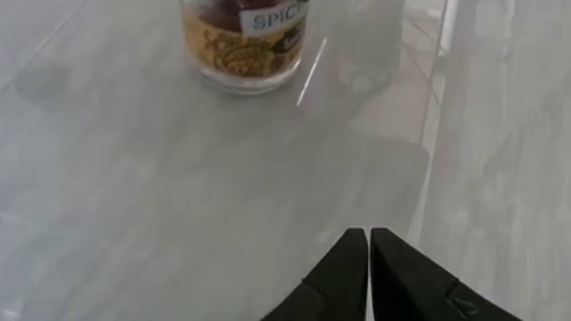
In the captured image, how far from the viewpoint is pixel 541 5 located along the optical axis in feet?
0.639

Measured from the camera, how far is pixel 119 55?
0.156 meters

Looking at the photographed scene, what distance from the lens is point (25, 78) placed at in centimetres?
14.8

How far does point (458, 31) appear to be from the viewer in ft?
0.588

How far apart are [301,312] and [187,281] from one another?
6.2cm

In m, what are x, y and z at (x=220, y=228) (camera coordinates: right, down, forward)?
(-0.019, 0.020, 0.125)

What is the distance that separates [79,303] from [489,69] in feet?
0.547

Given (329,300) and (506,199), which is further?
(506,199)

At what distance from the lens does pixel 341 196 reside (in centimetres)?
13.3

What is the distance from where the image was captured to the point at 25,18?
161 millimetres

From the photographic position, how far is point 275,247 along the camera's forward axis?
0.404 feet

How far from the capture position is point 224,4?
116 mm

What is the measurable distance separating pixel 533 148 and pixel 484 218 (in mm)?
40

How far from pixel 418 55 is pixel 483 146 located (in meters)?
0.047

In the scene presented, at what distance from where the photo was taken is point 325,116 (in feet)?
0.490

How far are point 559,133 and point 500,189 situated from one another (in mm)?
42

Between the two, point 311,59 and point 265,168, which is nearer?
point 265,168

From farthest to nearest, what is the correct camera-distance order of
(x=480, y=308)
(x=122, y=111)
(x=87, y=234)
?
(x=122, y=111) > (x=87, y=234) > (x=480, y=308)

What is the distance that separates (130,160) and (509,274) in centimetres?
12.2

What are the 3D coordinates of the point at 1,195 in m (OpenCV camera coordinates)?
(-0.079, 0.010, 0.126)

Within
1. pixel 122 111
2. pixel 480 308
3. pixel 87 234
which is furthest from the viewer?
pixel 122 111

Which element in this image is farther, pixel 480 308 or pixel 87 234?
pixel 87 234

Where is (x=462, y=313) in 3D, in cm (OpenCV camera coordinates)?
(2.6, 2.3, 6.0)
